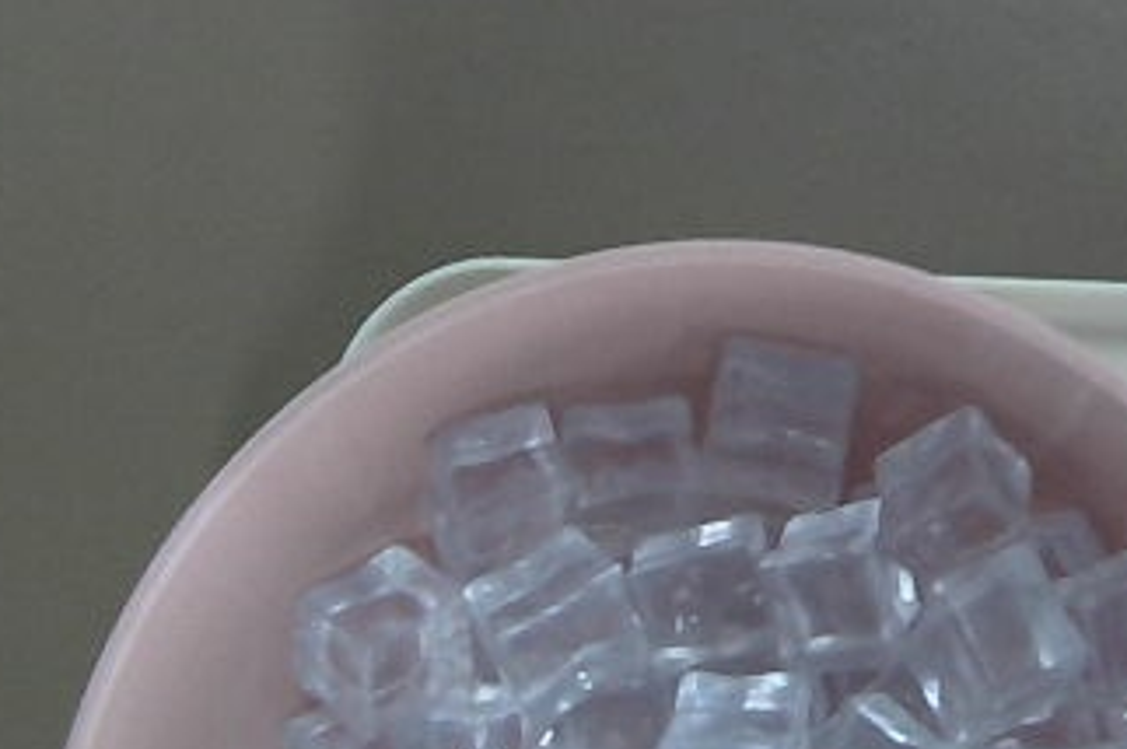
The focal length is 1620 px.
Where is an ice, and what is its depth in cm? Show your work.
Position in the image: (386, 624)
Opposite edges: (301, 685), (461, 597)
Size in the image = sqrt((461 - 301)**2 + (685 - 597)**2) = 183 px
Actual size ~ 3.1 cm
Depth = focal length * actual size / size in the image = 1620 * 3.1 / 183 = 27.4 cm
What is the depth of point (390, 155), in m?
0.359
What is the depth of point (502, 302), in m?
0.253
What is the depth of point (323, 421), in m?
0.257
